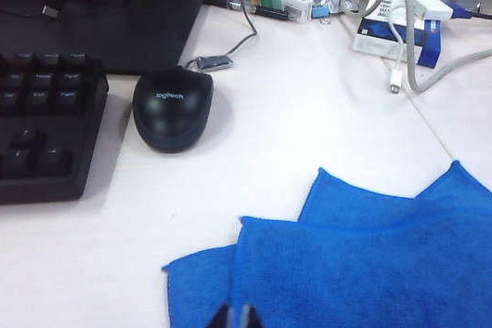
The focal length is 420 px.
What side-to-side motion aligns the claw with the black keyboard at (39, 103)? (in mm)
left: 156
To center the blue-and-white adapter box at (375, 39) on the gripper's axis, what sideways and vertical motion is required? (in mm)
right: 115, down: 51
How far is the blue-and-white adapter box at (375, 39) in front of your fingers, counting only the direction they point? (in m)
0.415
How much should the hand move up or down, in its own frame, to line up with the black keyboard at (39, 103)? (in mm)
down: 37
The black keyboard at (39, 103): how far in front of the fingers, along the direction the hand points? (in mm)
199
